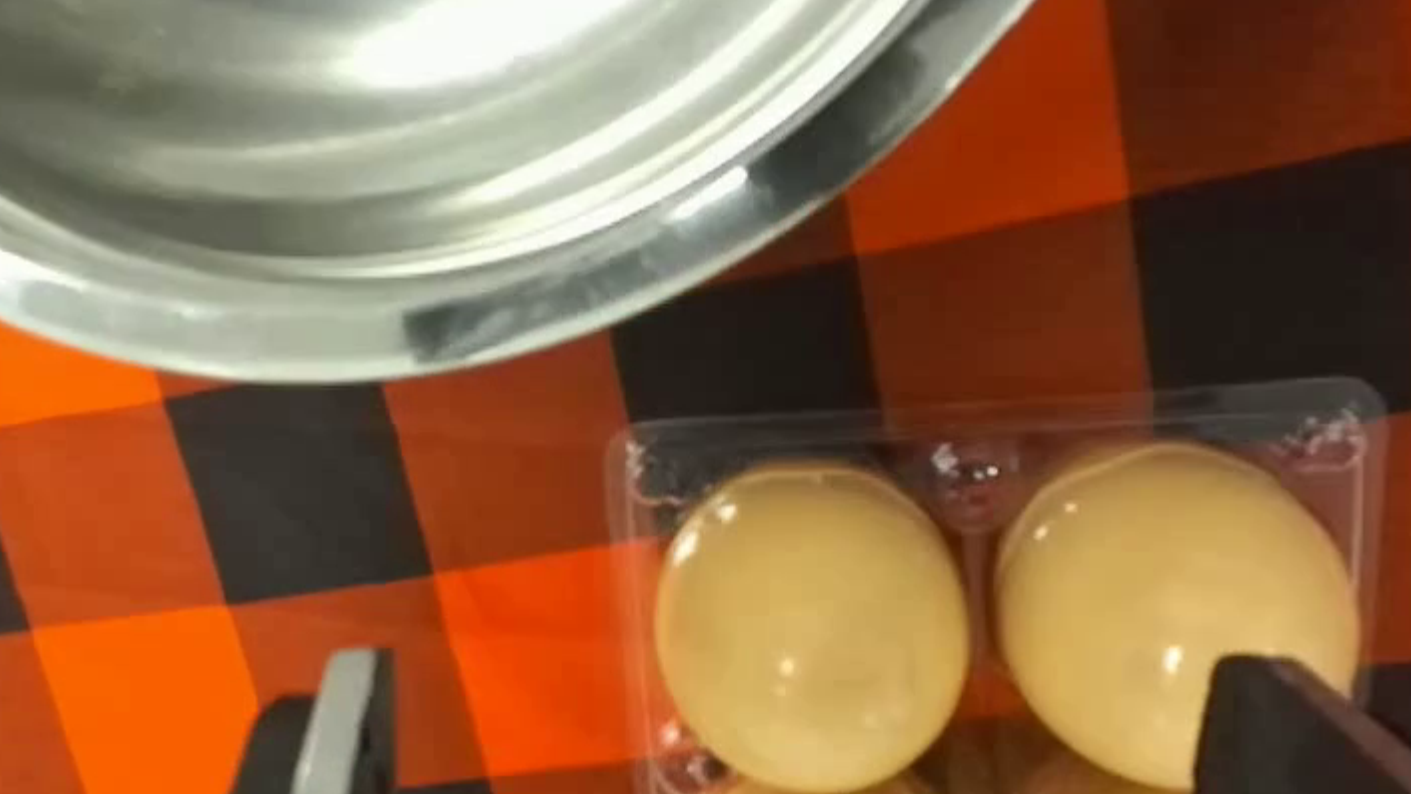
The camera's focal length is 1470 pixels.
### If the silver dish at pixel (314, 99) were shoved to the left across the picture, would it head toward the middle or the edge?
the edge

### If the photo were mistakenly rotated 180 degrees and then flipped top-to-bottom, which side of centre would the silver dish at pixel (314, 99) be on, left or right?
right

